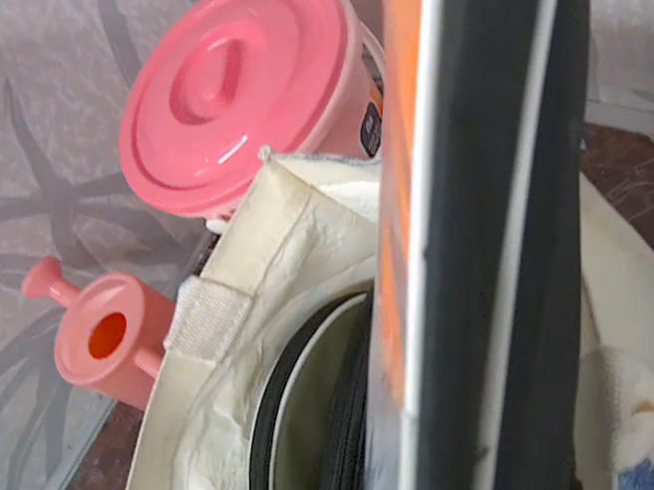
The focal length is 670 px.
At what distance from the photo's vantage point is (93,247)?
760 millimetres

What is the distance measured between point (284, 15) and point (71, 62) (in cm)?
26.3

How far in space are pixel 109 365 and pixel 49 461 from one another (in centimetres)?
27.9

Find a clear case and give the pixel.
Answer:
(490, 260)

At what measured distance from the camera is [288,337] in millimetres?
394

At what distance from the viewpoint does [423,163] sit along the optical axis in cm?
8.4

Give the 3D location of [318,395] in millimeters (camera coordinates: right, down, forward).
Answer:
(-2, 81, 393)

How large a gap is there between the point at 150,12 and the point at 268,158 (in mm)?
469

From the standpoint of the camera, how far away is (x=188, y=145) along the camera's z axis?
0.525 meters

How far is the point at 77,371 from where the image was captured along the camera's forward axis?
59.6 cm

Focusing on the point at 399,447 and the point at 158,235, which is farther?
the point at 158,235

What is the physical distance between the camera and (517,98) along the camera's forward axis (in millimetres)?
82

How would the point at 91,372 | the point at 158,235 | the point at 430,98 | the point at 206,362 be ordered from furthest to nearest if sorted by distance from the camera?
the point at 158,235 → the point at 91,372 → the point at 206,362 → the point at 430,98

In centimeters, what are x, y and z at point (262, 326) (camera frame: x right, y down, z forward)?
(-3.1, 4.1, 37.4)

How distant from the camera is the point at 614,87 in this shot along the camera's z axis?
57.3cm

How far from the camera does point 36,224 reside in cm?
71.3

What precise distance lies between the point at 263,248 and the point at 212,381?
0.074 metres

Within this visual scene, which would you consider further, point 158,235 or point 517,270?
point 158,235
